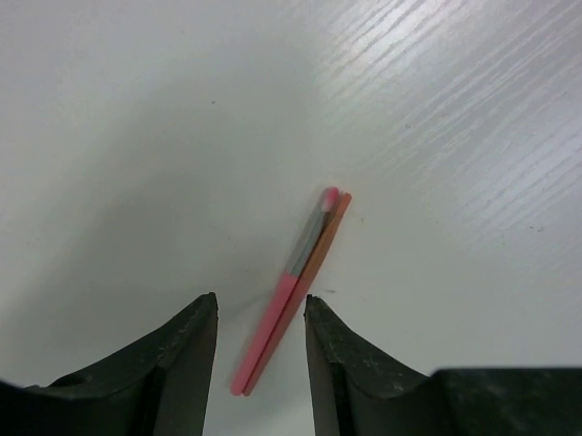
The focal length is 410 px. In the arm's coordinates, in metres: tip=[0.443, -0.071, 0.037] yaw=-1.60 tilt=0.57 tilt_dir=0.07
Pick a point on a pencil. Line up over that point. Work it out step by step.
Pencil: at (323, 246)
Where the gripper would land: (266, 279)
Error right in the image ~ 0.023 m
Error up in the image ~ 0.015 m
Image right, in the arm's axes = (cos(yaw), sin(yaw)) = (cos(-1.60), sin(-1.60)) = (-0.029, -1.000)
Image up, in the arm's axes = (-sin(yaw), cos(yaw)) = (1.000, -0.029)
Move = error right * image right + error up * image up = 0.023 * (-0.029, -1.000) + 0.015 * (1.000, -0.029) = (0.014, -0.023) m
Goal = tip + move = (0.443, -0.071) + (0.014, -0.023) = (0.457, -0.094) m
Distance to move = sqrt(0.014**2 + (-0.023)**2) = 0.027 m
Lined up before moving (within 0.02 m)? 0.027 >= 0.02, so no
